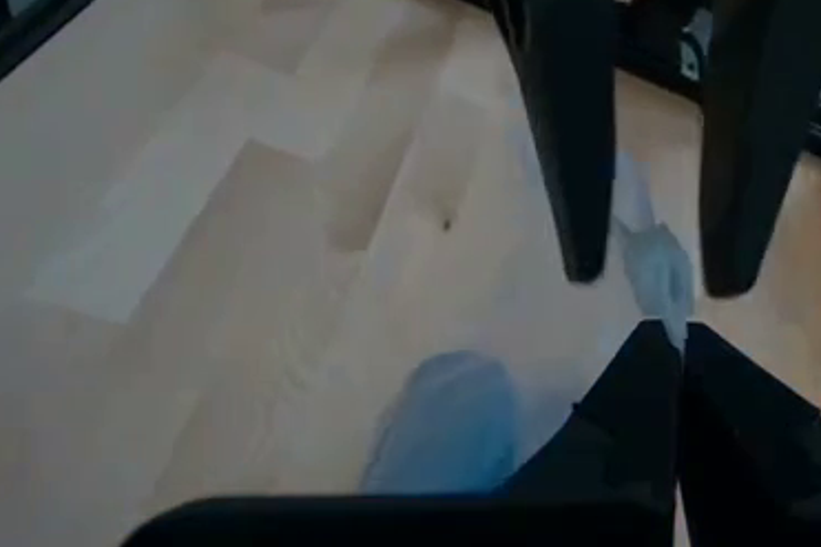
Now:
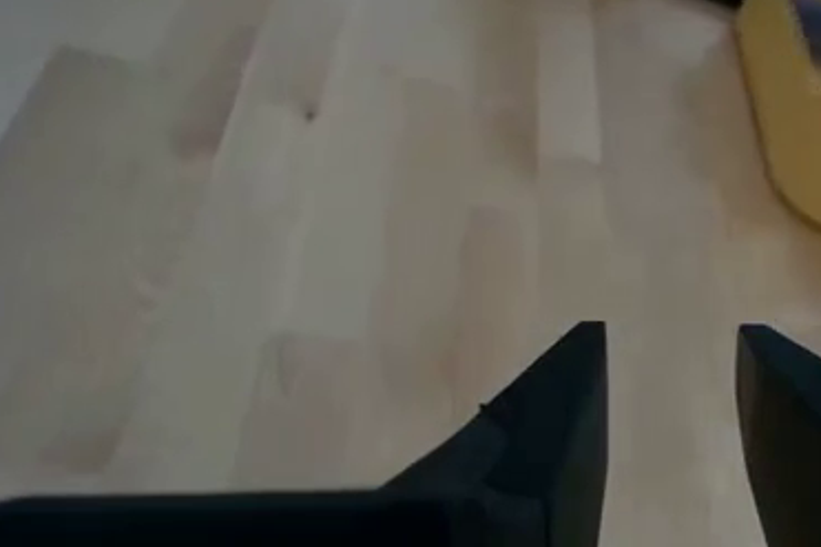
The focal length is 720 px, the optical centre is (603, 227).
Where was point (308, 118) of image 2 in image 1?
[445, 228]
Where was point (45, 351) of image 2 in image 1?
[208, 417]
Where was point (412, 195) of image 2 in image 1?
[530, 310]
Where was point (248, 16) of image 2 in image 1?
[404, 128]
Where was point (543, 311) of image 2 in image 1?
hidden
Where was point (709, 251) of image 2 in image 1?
hidden
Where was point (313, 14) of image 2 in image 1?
[457, 131]
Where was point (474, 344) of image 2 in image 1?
hidden
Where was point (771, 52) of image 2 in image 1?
out of view
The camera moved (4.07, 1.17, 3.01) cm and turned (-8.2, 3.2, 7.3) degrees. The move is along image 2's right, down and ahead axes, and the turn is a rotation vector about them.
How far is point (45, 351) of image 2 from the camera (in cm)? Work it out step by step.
In image 1: (208, 417)
Lens distortion: too large to triangulate
Depth by eye ~ 28.1 cm
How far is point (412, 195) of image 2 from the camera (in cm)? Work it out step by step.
In image 1: (530, 310)
Lens distortion: small
Corrected for the turn = (530, 310) rotated by (8.2, -3.2, -7.3) degrees = (494, 218)
Disparity in x = 494 - 412 = 82 px
Pixels from centre = 494 - 603 = -109 px
Depth = (focal length * move right - pixels from centre * move ahead) / disparity = (720 * 4.07 - (-109) * 3.01) / 82 = (2930.4 - (-328.09)) / 82 = 3258.49 / 82 = 39.7 cm
